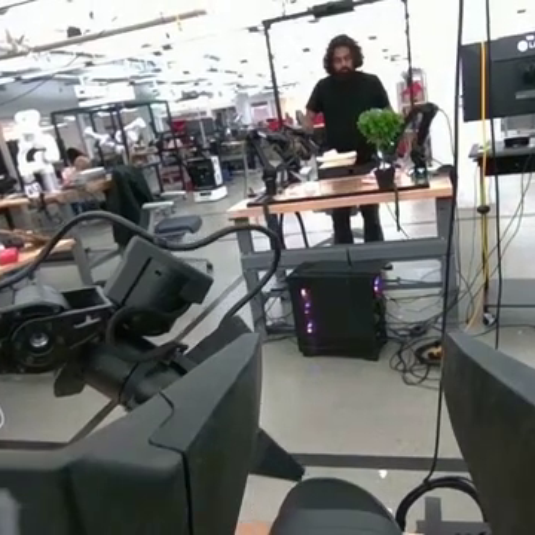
(1) Width of the small green plant please.
a. 0.2 metres
b. 0.1 metres
Solution: a
(2) What's the distance from my viewpoint to the small green plant?
a. 1.2 metres
b. 2.5 metres
Solution: b
